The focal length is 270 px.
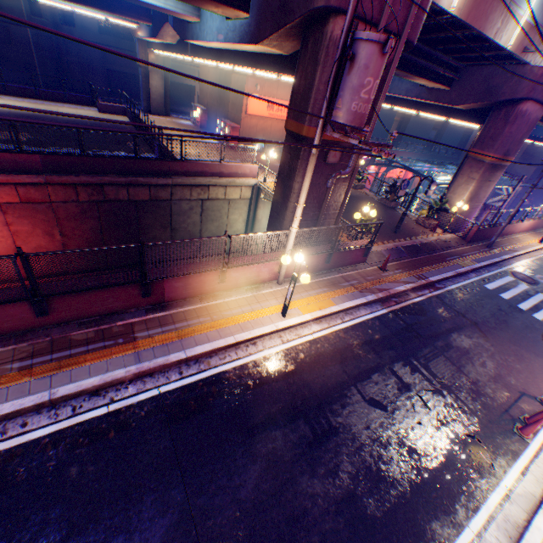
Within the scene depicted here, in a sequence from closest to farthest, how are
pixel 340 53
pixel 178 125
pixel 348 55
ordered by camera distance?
pixel 348 55
pixel 340 53
pixel 178 125

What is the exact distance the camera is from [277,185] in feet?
36.2

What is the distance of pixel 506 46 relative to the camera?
40.3ft

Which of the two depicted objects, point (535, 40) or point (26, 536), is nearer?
point (26, 536)

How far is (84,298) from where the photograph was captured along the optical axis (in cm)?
688

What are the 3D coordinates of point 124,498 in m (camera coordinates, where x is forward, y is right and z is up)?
(4.67, -2.53, -3.90)

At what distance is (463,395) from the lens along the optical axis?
25.8 ft

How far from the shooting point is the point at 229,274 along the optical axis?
891cm

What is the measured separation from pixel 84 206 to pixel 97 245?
101 inches

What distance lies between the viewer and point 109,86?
123ft

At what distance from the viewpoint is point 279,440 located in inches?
233

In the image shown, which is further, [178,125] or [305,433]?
[178,125]

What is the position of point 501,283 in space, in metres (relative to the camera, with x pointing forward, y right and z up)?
(14.38, 12.15, -0.65)

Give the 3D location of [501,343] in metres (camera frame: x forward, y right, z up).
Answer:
(10.23, 8.68, -2.70)

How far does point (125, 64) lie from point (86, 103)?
13.0 metres

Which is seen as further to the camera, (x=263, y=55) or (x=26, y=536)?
(x=263, y=55)

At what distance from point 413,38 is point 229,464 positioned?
13.1 m

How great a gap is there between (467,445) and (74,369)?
9.50 metres

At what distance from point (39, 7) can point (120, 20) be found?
62.2 feet

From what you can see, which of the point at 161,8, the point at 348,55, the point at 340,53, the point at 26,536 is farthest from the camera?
the point at 161,8

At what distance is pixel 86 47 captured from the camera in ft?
112

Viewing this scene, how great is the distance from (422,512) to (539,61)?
21181 millimetres

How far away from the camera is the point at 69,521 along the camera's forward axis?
432 centimetres
